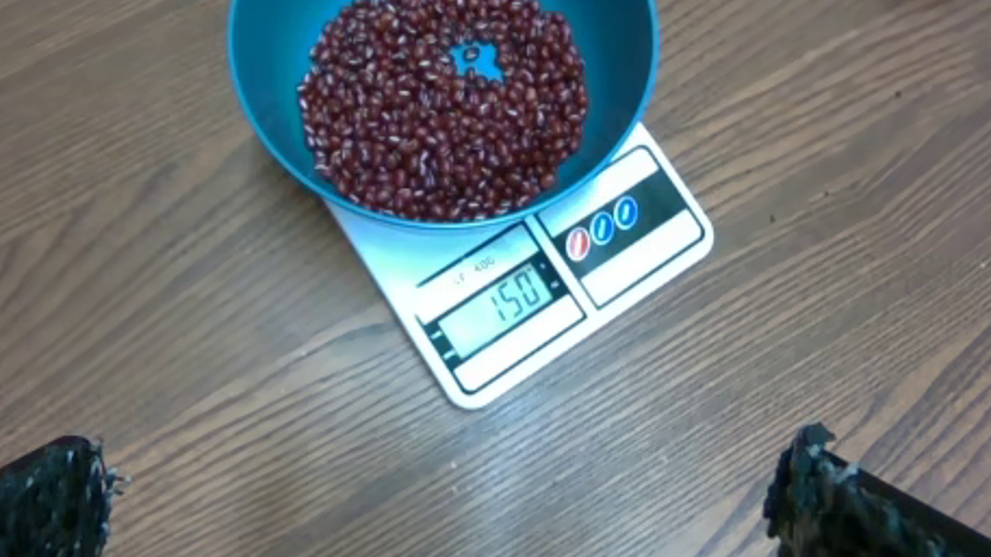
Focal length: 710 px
Question: Tool tip moves 10 centimetres along its heading. Still short of the white scale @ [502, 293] afterwards? Write 1 for yes and 0 for no.
Answer: 1

Question: For the white scale, what's the left/right correction for the gripper? I need it in centimetres.
Answer: About 2.5 centimetres to the right.

